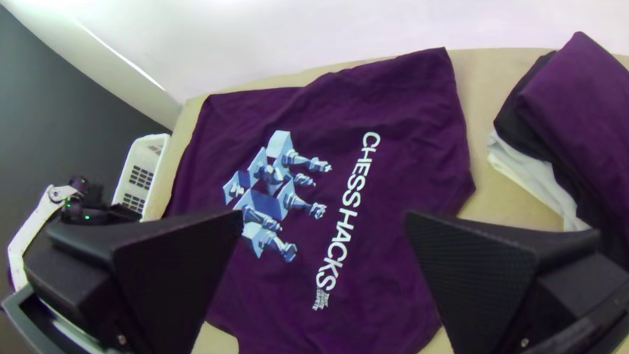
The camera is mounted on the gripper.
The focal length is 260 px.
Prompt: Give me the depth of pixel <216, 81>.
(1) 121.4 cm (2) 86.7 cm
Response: (2)

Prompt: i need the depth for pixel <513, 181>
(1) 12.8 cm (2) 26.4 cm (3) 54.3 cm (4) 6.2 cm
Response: (2)

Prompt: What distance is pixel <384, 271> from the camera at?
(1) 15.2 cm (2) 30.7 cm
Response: (2)

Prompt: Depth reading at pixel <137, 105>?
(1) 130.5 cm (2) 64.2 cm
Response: (1)

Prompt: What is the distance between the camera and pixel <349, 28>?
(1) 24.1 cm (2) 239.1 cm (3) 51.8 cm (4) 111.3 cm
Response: (3)

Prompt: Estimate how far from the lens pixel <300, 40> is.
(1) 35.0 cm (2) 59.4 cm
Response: (2)

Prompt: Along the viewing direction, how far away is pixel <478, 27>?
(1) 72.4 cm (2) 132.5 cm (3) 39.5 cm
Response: (3)

